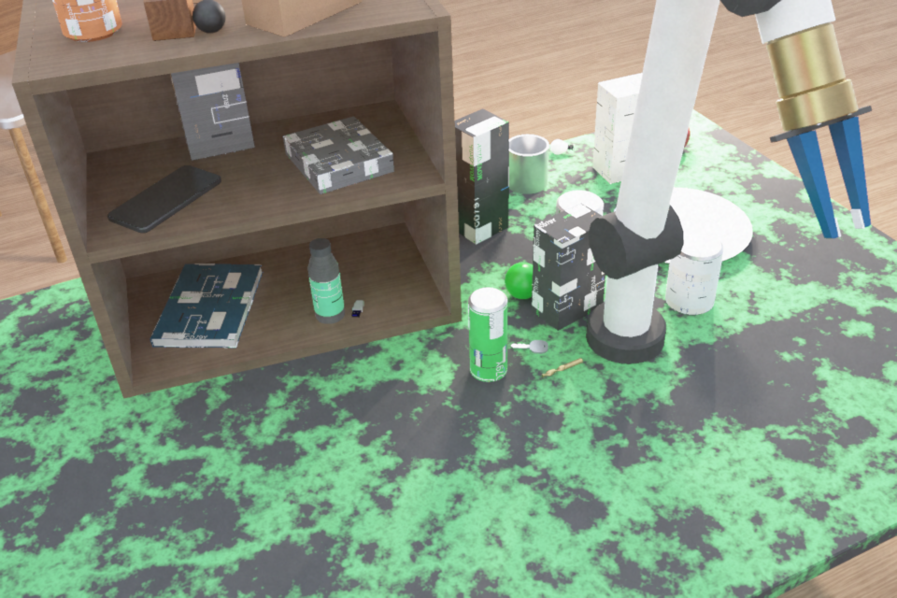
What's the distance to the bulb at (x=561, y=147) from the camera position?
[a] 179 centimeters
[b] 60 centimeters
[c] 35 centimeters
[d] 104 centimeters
[a] 179 centimeters
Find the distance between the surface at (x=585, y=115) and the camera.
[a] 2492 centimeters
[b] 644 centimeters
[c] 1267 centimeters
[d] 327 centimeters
[d] 327 centimeters
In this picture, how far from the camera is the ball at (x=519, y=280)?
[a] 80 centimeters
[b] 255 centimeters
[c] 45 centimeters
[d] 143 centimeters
[d] 143 centimeters
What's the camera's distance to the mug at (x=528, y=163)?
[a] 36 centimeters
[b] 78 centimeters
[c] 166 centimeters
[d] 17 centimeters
[c] 166 centimeters
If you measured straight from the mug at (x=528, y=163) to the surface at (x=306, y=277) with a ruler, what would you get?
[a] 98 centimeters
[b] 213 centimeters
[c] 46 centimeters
[c] 46 centimeters
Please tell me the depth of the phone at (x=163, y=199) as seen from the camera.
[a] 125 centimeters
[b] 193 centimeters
[a] 125 centimeters
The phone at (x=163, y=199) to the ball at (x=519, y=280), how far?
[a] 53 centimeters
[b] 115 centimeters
[a] 53 centimeters
